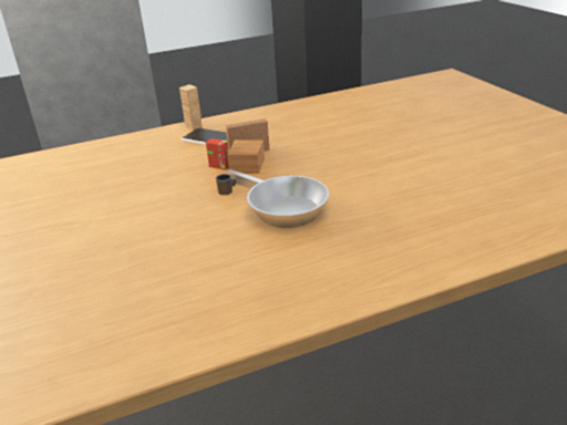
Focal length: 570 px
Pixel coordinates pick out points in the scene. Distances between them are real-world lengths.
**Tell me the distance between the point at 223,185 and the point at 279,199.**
11.1 cm

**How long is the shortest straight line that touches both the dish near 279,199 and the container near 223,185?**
6.3 cm

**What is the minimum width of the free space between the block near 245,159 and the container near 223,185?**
6.2 cm

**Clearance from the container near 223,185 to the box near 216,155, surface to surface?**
7.9 cm

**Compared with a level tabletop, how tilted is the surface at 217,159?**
90°

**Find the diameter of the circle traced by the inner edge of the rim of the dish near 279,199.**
13.5 cm

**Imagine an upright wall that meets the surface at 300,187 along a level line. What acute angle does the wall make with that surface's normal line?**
62°

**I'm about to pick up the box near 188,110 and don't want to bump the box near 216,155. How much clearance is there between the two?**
19.5 cm

